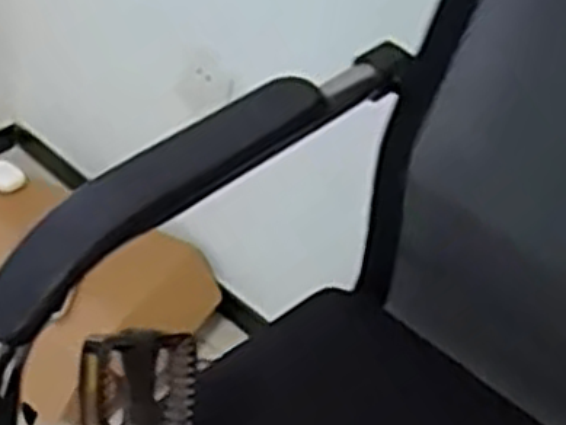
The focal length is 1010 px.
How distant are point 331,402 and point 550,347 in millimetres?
236

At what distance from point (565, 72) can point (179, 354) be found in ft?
1.46

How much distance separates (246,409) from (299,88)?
0.804 feet

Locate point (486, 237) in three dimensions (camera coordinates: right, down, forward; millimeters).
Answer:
(182, 23, 922)

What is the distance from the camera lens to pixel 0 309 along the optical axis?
580 millimetres

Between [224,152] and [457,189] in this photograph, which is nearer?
[224,152]

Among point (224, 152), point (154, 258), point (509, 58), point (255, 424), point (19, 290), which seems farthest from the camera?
point (154, 258)

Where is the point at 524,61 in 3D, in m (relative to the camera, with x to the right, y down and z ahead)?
(0.207, -0.129, 0.893)

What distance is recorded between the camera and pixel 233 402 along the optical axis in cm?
76.0

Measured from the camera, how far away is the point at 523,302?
90.8 cm

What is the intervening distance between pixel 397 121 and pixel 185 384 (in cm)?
27.1

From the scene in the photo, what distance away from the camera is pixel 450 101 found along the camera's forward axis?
0.92 meters

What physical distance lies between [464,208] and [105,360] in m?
0.43

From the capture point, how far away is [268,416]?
0.76 metres

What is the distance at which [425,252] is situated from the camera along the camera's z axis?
37.09 inches

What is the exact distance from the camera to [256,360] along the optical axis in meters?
0.79

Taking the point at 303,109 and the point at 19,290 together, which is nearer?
the point at 19,290

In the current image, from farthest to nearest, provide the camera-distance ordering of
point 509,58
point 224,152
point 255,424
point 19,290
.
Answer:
point 509,58
point 255,424
point 224,152
point 19,290

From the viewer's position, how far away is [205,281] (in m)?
1.37

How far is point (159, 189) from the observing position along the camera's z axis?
0.61 metres

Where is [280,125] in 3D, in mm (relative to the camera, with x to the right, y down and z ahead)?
(-2, -57, 672)

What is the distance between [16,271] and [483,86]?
1.597ft

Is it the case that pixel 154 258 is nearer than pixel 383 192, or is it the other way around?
pixel 383 192
